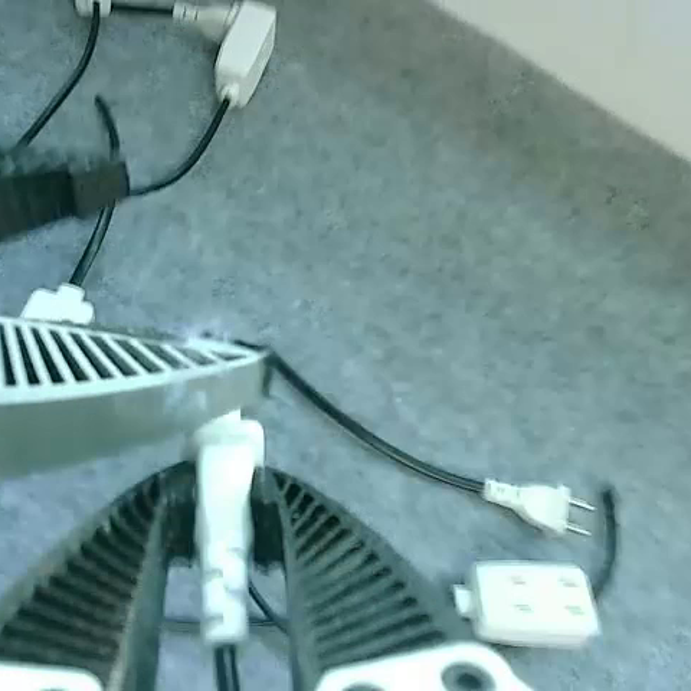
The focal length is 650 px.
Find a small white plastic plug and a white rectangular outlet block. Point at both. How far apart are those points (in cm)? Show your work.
Small white plastic plug: at (223, 540), depth ≈ 11.4 cm
White rectangular outlet block: at (523, 602), depth ≈ 27.2 cm
Offset across the image ≈ 13.4 cm
Depth offset = 27.2 - 11.4 = 15.8 cm
Straight-line distance = √(offset across the image² + depth offset²) = √(13.4² + 15.8²) = 20.7 cm
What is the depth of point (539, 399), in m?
0.336
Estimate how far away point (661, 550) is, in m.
0.319
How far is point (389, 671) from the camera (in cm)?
7.3
